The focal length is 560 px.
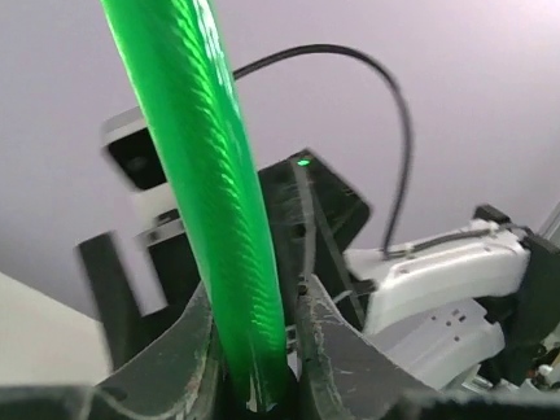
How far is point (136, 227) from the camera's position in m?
0.811

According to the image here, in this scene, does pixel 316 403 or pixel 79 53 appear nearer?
pixel 316 403

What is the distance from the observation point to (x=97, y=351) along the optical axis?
2.351ft

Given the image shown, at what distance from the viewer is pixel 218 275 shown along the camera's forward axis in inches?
3.33

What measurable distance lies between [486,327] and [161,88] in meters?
0.525

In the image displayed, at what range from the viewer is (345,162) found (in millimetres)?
808

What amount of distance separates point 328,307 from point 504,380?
1.735 feet

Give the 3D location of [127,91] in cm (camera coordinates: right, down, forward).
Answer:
(-20.9, -16.3, 76.4)

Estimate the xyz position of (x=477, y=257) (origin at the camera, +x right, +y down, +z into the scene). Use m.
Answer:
(0.172, 0.041, 0.486)

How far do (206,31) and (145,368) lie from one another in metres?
0.050

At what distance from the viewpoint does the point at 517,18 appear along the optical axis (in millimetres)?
773

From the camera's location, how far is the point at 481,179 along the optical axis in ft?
2.712

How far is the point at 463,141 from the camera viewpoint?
31.93 inches

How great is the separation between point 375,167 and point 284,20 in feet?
0.797

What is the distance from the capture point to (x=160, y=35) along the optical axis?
6.6cm

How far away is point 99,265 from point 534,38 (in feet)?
2.341

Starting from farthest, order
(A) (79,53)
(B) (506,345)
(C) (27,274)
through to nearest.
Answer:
(C) (27,274) → (A) (79,53) → (B) (506,345)

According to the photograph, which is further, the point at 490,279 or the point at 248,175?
the point at 490,279

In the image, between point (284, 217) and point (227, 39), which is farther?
point (227, 39)

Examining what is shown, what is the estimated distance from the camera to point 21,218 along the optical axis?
797 millimetres

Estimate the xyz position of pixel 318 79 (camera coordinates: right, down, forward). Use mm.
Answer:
(53, -181, 778)

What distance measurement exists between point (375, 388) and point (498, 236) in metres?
0.479

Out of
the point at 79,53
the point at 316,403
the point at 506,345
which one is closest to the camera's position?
the point at 316,403
